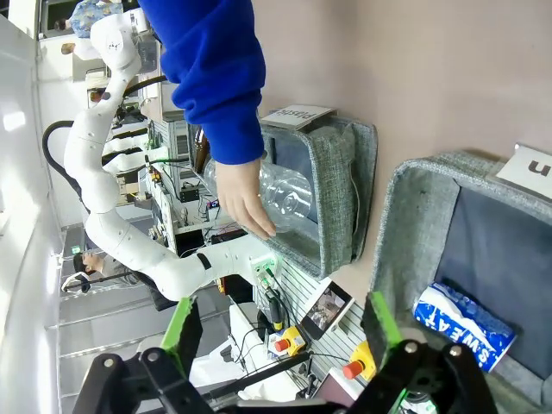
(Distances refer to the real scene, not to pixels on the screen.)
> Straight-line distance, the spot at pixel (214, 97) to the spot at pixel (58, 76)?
I'd say 555.7 centimeters.
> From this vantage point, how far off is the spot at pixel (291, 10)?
48.1 centimeters from the camera.
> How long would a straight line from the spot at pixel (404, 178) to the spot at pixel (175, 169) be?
Roughly 217.6 centimeters in a straight line.
